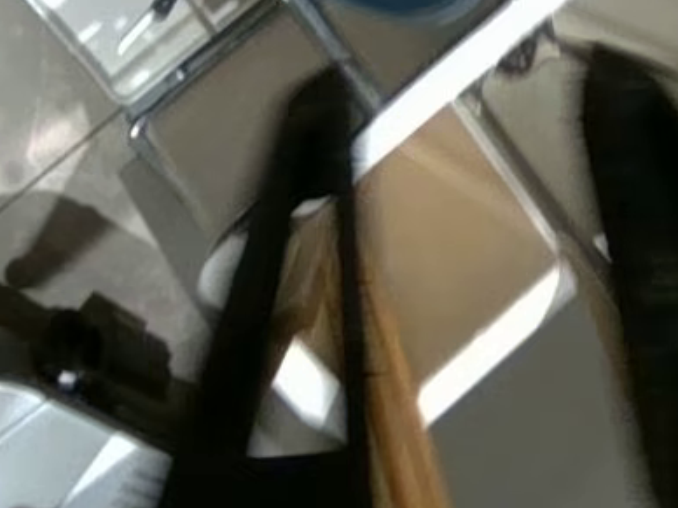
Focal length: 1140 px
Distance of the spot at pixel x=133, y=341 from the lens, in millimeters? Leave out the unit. 804
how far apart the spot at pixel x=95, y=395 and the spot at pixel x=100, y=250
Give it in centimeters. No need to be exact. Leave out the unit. 21
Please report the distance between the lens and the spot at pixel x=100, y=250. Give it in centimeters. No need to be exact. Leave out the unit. 86
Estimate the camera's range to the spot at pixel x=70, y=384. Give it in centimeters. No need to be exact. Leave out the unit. 66
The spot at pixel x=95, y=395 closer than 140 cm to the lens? Yep.
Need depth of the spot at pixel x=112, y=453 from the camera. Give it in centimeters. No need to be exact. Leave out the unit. 66
